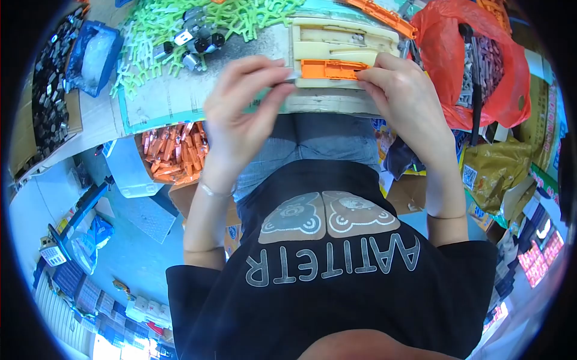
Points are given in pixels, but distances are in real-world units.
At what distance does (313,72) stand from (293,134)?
22.0cm

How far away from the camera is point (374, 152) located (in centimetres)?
36.8

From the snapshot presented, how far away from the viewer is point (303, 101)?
0.736 feet

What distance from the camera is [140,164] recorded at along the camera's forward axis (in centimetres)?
65.1

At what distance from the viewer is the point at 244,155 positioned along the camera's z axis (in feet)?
0.574

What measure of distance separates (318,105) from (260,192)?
8.01 inches

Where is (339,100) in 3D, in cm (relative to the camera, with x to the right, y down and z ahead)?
(6.3, -10.7, 22.5)

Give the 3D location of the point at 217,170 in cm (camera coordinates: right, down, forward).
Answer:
(-8.0, -1.0, 18.9)

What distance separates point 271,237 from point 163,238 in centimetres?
131.0

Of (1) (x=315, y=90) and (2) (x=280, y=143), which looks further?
(2) (x=280, y=143)

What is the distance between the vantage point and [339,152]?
35.4cm

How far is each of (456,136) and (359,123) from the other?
45.5 centimetres

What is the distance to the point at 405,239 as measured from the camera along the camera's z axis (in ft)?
0.563

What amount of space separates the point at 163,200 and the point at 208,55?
1.031 metres

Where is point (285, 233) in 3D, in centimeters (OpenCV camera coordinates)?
(-0.7, 6.0, 20.1)

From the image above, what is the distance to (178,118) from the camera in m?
0.216

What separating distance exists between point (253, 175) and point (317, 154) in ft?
0.441

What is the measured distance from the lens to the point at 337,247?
0.192 metres

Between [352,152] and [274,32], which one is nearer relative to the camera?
[274,32]

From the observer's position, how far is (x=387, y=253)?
17.3cm
